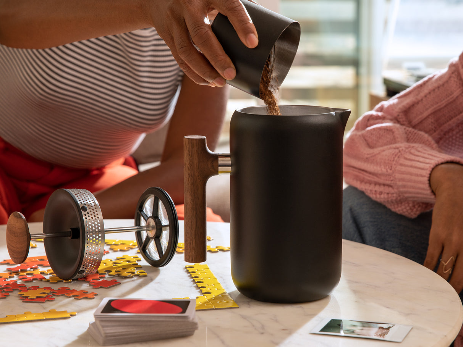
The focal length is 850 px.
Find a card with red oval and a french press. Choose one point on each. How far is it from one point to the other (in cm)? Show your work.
Card with red oval: pixel (143, 307), depth ≈ 71.3 cm
French press: pixel (274, 199), depth ≈ 74.1 cm
Offset in the image plane ≈ 14.4 cm
Depth offset = 74.1 − 71.3 = 2.8 cm
Distance = √(offset in the image plane² + depth offset²) = √(14.4² + 2.8²) = 14.7 cm
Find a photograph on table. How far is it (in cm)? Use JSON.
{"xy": [362, 330], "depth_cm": 71.2}
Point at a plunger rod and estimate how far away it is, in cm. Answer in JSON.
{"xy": [105, 232], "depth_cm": 82.6}
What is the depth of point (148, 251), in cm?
88.7
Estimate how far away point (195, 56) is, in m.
0.78
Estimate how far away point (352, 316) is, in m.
0.74
